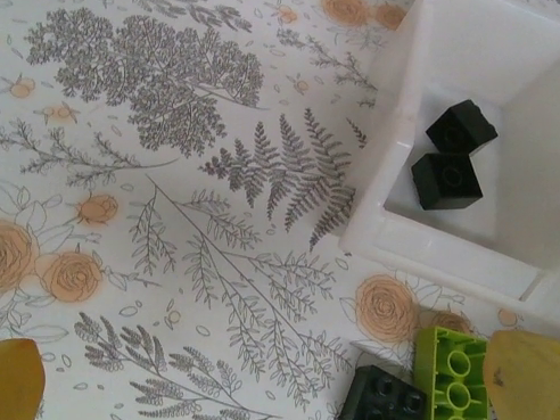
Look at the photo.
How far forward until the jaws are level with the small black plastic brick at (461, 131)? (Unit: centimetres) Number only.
20.8
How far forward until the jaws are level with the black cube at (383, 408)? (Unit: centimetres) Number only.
7.9
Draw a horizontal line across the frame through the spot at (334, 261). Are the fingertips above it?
no
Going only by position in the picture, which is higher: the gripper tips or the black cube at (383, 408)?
the gripper tips
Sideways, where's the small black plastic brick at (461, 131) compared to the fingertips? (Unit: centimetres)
right: 13.3
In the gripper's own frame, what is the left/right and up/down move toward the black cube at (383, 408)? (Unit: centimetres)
right: 6.1, then down: 11.6
